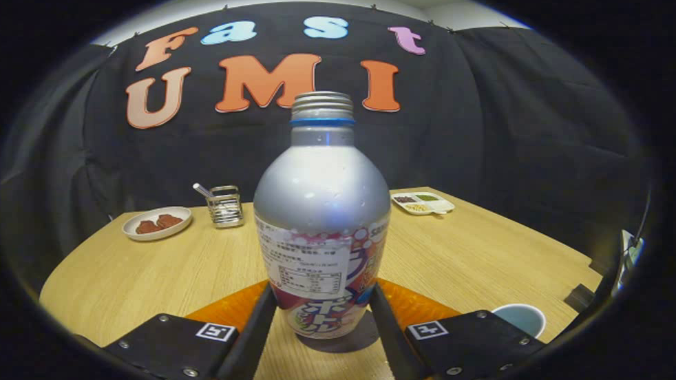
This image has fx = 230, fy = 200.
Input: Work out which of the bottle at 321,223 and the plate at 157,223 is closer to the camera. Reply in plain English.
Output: The bottle is nearer.
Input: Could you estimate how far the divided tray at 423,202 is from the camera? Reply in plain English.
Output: It's 23.5 inches away.
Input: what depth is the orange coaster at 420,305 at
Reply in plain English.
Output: Close to 3.8 inches.
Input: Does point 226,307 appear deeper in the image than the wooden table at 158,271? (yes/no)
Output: no
